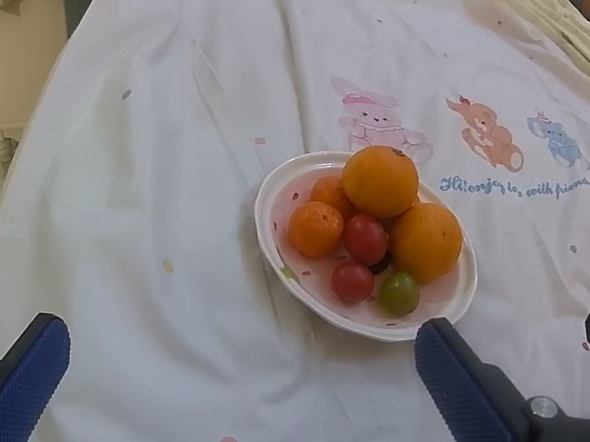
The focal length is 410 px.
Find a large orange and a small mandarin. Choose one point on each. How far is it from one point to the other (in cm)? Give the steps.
Large orange: pixel (379, 181), depth ≈ 30.0 cm
Small mandarin: pixel (317, 229), depth ≈ 30.5 cm
Gap in the image plane ≈ 6.0 cm
Depth gap = 30.5 - 30.0 = 0.5 cm
Straight-line distance = √(gap in the image plane² + depth gap²) = √(6.0² + 0.5²) = 6.0 cm
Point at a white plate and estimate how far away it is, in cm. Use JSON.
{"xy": [269, 200], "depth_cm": 33.5}
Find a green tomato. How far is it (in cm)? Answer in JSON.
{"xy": [397, 293], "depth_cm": 28.7}
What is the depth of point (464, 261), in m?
0.318
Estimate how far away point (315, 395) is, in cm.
24.1
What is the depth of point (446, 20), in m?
0.736
